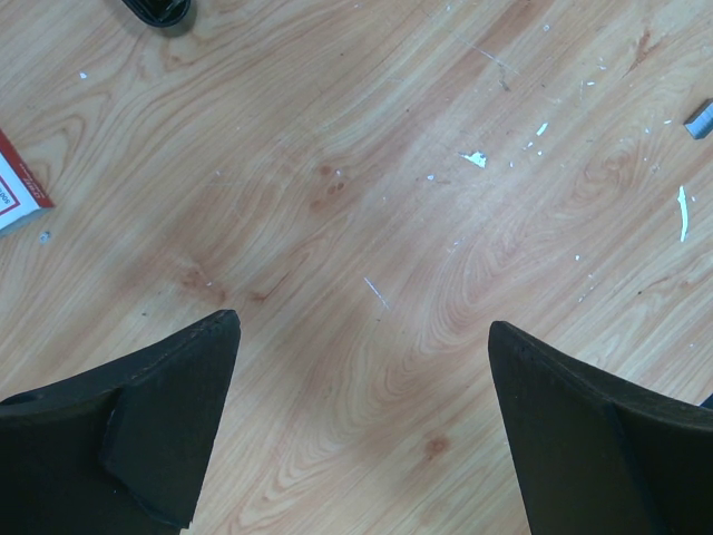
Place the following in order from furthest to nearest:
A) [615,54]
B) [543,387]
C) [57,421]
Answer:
[615,54] > [543,387] > [57,421]

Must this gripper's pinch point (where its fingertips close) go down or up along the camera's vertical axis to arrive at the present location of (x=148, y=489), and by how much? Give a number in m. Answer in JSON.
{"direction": "down", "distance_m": 0.028}

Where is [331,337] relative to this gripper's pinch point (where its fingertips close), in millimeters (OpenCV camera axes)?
(-17, 19, 99)

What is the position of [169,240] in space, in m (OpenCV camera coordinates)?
(-0.103, -0.017, 0.230)

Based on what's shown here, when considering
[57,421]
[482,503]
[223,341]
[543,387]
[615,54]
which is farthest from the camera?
[482,503]

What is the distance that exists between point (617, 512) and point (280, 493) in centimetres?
22.7

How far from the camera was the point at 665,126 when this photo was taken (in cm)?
25.5

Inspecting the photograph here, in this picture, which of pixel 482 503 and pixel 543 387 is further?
pixel 482 503

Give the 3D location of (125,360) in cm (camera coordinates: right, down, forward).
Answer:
(-5.5, 2.0, 9.9)

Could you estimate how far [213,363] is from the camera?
0.416 feet

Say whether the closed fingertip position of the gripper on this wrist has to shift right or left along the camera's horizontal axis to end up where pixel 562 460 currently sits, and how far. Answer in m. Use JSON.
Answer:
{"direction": "right", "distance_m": 0.044}

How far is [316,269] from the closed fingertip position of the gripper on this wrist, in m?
0.10

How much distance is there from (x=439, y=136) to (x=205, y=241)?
0.457ft

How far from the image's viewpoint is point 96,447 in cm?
7.3

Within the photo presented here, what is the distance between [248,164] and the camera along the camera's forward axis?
229mm

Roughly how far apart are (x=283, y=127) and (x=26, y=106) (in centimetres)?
12.5

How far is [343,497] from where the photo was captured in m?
0.26

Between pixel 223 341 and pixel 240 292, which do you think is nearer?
pixel 223 341

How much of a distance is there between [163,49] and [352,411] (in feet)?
0.72

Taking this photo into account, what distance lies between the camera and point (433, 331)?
0.839 ft

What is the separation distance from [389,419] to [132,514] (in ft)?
0.62

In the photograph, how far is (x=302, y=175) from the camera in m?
0.23

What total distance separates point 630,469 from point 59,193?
0.849 ft

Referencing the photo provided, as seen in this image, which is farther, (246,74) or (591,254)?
(591,254)

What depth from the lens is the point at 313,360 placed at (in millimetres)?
249

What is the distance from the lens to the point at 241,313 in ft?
0.79

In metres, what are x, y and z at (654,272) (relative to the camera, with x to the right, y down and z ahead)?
(0.181, 0.001, 0.268)
